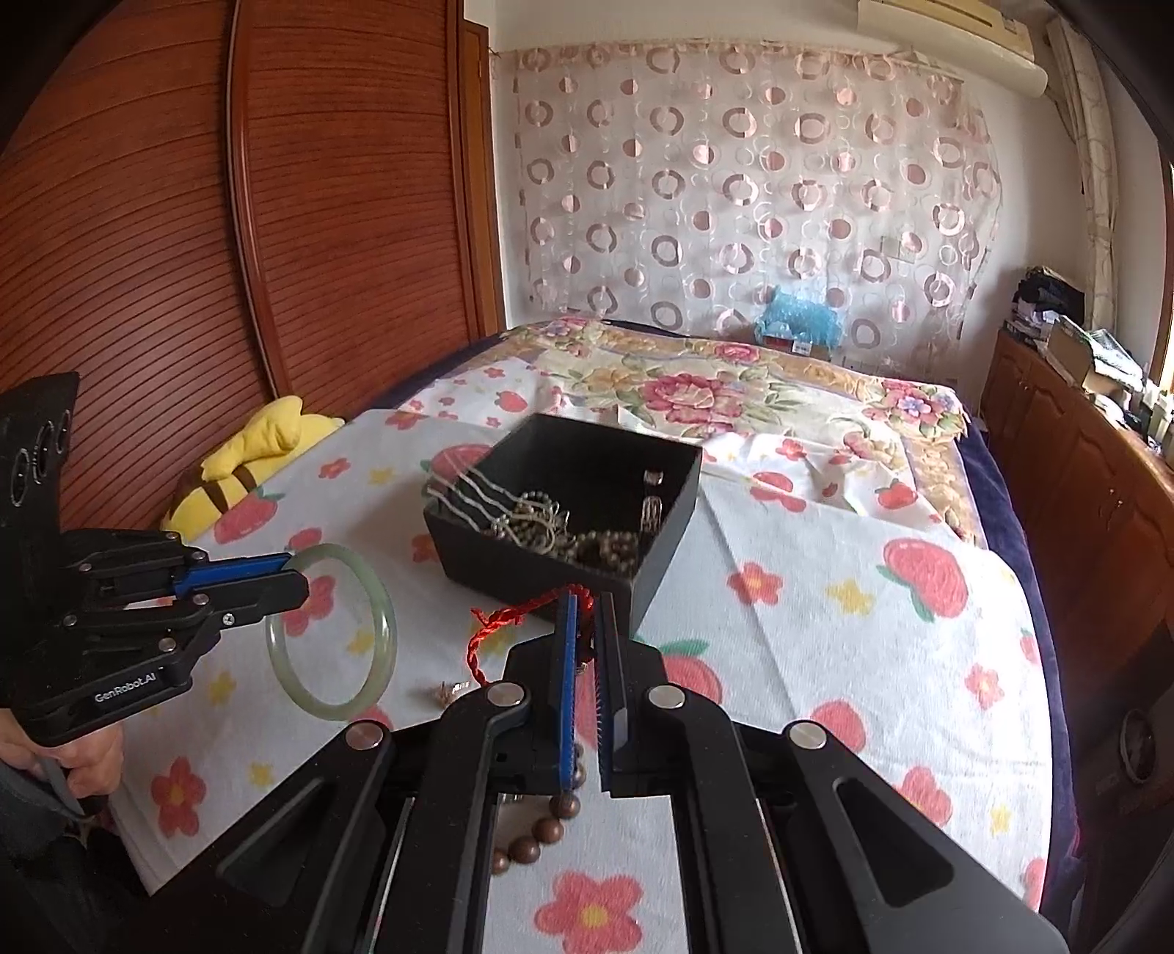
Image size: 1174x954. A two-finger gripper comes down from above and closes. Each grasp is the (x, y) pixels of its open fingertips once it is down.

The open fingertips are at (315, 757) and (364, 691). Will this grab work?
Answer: Yes

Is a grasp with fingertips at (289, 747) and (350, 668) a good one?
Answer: Yes

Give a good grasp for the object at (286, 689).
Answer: [[296, 732], [340, 680]]

